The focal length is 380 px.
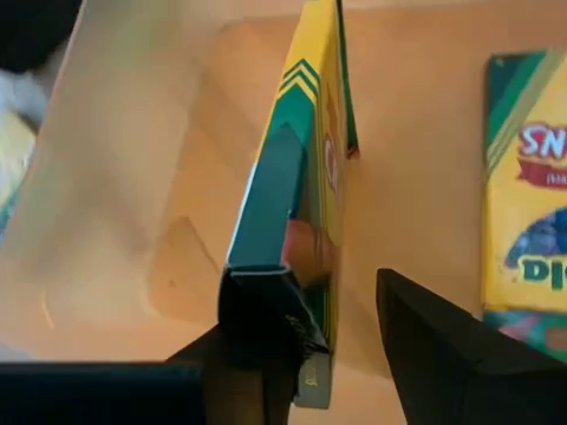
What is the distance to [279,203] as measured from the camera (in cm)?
6.2

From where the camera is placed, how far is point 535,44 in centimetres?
15.4

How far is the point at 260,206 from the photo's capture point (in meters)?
0.06

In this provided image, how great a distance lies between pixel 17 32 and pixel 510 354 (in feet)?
1.03

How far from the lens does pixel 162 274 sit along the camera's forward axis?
0.639 ft

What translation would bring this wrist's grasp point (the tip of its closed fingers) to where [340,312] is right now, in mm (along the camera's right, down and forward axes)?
(8, 21, 48)

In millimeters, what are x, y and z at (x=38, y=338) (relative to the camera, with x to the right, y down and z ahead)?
(-135, 69, 215)

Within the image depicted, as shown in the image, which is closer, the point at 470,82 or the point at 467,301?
the point at 467,301

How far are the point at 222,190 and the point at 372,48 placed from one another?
0.10 m

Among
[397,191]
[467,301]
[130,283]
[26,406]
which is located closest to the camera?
[26,406]

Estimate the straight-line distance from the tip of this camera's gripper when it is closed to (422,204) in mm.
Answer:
66

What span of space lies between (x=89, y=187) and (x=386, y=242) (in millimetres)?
175

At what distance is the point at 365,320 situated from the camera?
5.98 inches

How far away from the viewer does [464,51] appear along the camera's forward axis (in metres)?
0.17

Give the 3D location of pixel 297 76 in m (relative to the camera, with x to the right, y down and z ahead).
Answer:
(0.003, -0.029, 0.082)

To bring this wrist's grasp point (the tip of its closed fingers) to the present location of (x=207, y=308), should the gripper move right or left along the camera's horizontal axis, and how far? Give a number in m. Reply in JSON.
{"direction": "left", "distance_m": 0.051}

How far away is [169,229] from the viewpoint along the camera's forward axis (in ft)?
0.66

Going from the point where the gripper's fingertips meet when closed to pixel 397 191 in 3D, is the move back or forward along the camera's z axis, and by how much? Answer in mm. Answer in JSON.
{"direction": "forward", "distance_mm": 52}

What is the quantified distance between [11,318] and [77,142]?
11.0cm

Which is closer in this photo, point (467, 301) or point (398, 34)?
point (467, 301)

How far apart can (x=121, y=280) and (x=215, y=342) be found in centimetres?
15.8

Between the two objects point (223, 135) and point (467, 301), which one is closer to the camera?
point (467, 301)

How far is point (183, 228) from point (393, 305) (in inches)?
5.26

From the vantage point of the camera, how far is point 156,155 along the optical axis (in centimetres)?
21.6

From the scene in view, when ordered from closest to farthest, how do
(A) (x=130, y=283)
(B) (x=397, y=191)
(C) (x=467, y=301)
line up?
(C) (x=467, y=301) → (B) (x=397, y=191) → (A) (x=130, y=283)

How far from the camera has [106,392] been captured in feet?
0.12

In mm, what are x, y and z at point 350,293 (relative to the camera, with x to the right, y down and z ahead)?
(28, 34, 157)
